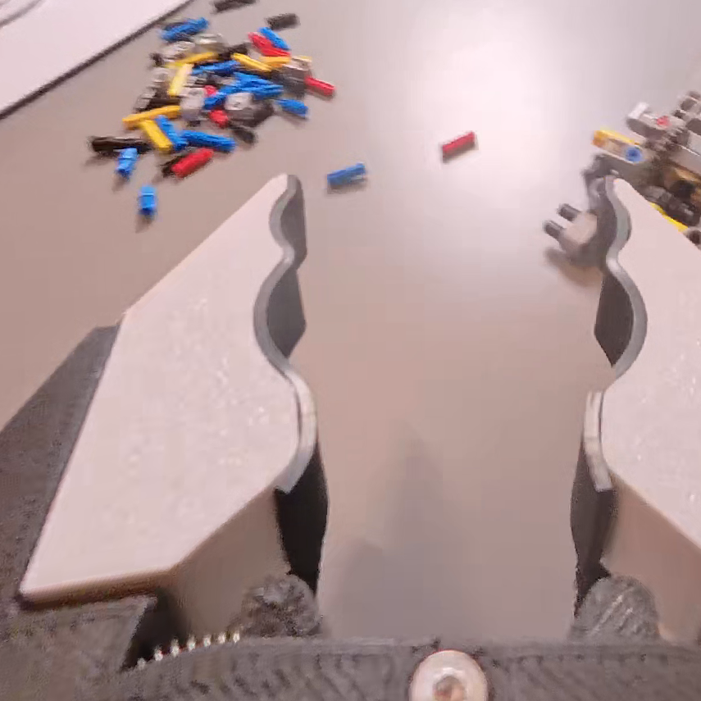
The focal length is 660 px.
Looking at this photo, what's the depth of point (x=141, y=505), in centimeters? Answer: It's roughly 7.6 centimeters from the lens.
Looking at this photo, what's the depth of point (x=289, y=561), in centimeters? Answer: It's roughly 8.2 centimeters from the lens.
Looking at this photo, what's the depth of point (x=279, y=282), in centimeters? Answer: It's roughly 10.3 centimeters from the lens.
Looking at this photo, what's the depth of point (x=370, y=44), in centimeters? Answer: It's roughly 29.6 centimeters from the lens.
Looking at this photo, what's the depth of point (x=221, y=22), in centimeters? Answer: It's roughly 33.1 centimeters from the lens.
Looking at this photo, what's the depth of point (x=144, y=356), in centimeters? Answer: It's roughly 9.3 centimeters from the lens.
